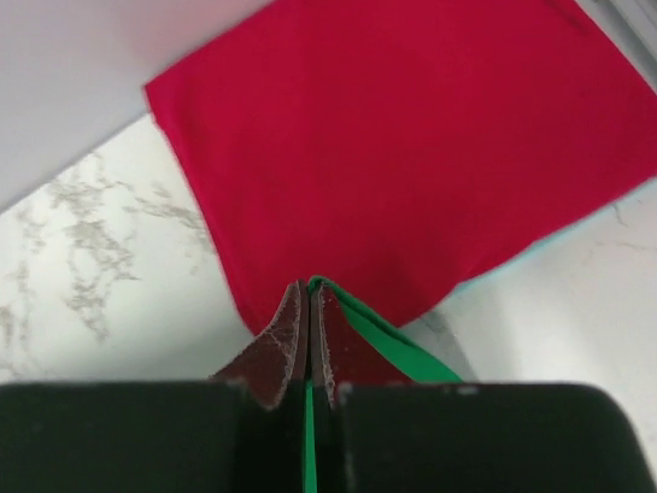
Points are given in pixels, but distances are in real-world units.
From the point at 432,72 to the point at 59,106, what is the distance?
238 mm

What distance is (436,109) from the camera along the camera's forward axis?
243 mm

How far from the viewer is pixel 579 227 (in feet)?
0.821

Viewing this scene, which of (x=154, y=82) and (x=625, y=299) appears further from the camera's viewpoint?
(x=154, y=82)

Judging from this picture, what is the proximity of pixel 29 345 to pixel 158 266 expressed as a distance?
0.126 meters

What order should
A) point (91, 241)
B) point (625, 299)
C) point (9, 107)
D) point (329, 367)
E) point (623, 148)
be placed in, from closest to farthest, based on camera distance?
1. point (329, 367)
2. point (623, 148)
3. point (625, 299)
4. point (9, 107)
5. point (91, 241)

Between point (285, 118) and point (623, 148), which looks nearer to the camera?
point (623, 148)

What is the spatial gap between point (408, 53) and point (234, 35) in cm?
11.2

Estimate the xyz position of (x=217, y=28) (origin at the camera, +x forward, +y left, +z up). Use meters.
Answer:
(0.299, 0.072, 0.142)

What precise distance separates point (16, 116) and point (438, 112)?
26.1cm

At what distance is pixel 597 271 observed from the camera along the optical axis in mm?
246

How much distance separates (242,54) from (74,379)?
0.834 feet

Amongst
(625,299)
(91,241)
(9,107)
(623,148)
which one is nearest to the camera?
(623,148)

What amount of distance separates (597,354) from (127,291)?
0.960 feet

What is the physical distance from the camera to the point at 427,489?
0.031m

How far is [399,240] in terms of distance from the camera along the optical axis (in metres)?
0.241

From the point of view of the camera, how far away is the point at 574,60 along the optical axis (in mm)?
228

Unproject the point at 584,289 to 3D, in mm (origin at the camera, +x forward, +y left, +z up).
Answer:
(247, -132, -22)

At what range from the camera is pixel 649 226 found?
0.241 metres

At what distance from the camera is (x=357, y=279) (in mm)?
246

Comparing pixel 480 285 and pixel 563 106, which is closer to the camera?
pixel 563 106

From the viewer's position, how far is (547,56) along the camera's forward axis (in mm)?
231

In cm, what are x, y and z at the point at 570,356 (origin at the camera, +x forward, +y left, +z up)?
(24.5, -12.4, -5.6)
